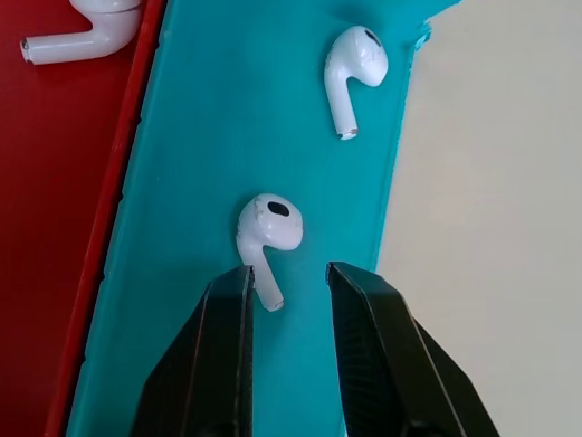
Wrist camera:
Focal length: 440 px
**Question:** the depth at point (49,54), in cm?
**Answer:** 11.6

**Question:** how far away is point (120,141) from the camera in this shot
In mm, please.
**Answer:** 95

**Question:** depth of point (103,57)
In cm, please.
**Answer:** 12.1

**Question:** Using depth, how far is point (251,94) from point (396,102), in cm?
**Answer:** 5.1

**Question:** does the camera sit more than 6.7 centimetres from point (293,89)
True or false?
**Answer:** true

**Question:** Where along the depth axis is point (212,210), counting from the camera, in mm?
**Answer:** 125

